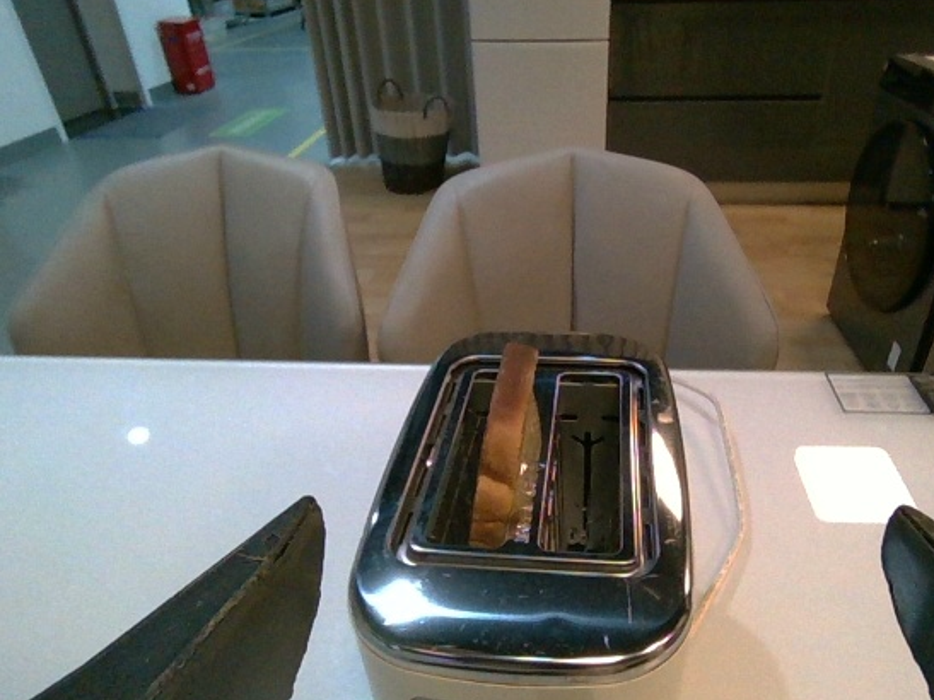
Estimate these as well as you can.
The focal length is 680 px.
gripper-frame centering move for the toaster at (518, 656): left by 0.019 meters / down by 0.160 meters
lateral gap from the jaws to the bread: left by 0.028 meters
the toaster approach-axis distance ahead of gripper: 0.099 meters
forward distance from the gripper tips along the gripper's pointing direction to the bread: 0.188 meters
